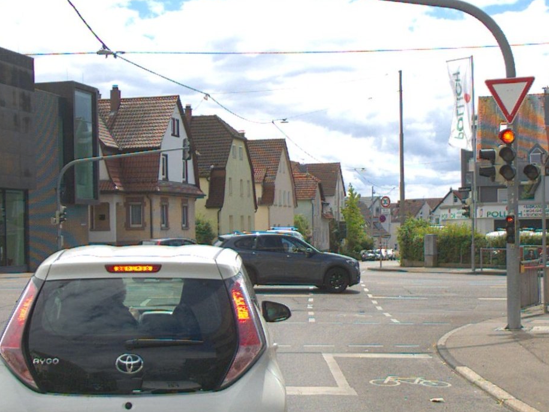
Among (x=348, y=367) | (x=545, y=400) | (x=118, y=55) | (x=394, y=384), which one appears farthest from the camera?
(x=118, y=55)

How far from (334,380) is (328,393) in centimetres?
91

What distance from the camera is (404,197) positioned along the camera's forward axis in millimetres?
57864

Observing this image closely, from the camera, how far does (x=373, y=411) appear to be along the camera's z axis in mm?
8774

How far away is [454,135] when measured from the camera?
54427 millimetres

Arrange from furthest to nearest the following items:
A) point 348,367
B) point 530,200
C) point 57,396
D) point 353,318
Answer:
point 530,200 → point 353,318 → point 348,367 → point 57,396

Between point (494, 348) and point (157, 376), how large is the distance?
918cm

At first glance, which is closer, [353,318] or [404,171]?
[353,318]

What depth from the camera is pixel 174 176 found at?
6529 centimetres

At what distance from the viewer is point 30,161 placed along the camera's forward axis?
46.8 metres

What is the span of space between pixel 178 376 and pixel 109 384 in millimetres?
352

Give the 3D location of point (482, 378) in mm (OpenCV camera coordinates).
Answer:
(2311, 1820, 10692)

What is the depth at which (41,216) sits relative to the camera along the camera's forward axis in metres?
48.7

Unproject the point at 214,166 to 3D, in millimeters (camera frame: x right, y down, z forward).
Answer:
(-4712, -2951, 75740)

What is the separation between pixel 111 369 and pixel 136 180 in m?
58.0

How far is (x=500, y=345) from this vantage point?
1348cm

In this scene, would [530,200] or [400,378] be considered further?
[530,200]

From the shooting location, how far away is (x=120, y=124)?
213ft

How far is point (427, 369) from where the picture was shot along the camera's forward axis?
463 inches

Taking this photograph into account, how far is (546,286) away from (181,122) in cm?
4786

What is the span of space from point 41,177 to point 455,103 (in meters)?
22.6

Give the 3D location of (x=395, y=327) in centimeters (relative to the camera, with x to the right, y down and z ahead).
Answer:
(217, 207, 1719)

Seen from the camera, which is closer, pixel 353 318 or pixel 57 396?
pixel 57 396
